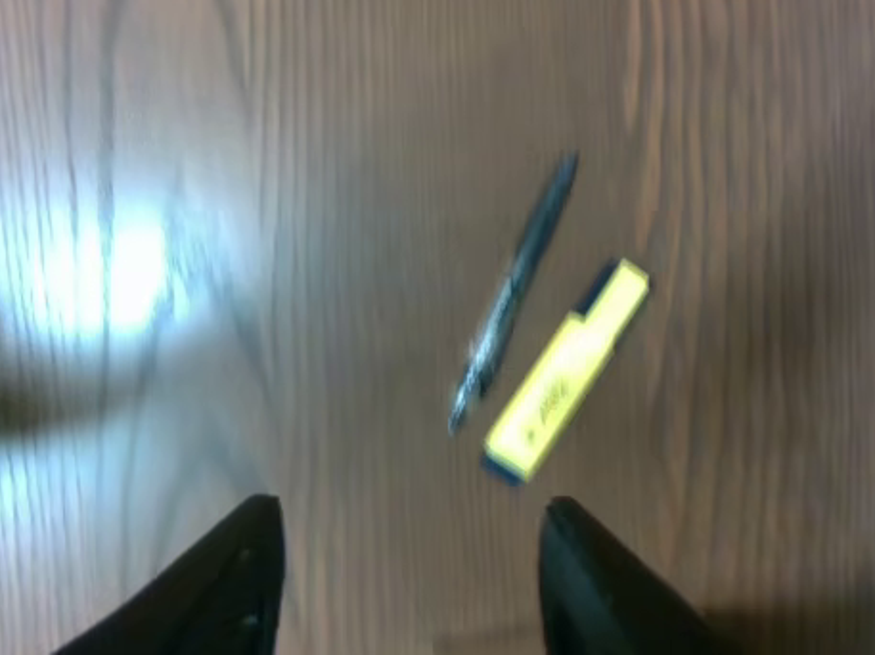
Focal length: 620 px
- What lateral offset do the fingertips have to make up to be aligned with the black pen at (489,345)? Use centimetres.
- Maybe 3.9 cm to the right.
- In this image, is the yellow highlighter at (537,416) less than 15 cm from the tips of the fingers? True or false?
- false
- How deep is the black pen relative to the fingertips, in the gripper's pointing direction? Use centimetres.
- It's 18.9 cm.
